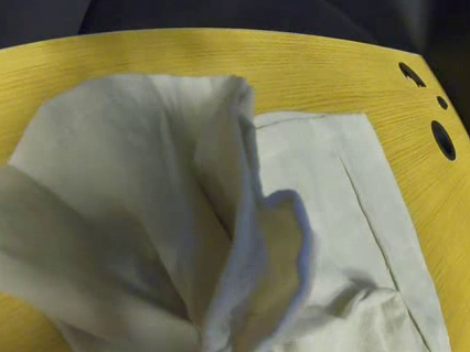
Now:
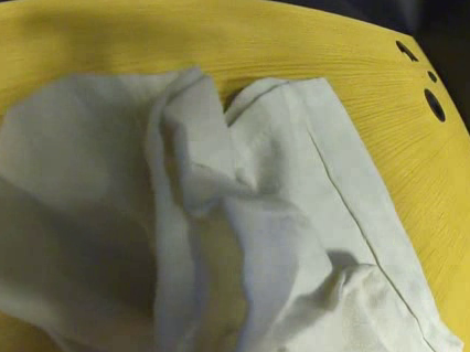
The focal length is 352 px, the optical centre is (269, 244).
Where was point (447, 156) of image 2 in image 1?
[461, 196]
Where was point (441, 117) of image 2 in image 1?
[451, 154]
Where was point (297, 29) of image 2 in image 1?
[281, 61]
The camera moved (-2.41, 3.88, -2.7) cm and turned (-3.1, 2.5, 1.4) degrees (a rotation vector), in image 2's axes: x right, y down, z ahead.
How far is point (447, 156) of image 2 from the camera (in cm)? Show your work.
In image 1: (461, 196)
Lens distortion: too large to triangulate
Depth by eye: about 35.1 cm
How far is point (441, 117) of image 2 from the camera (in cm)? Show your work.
In image 1: (451, 154)
Lens distortion: too large to triangulate
Depth by eye: about 38.4 cm
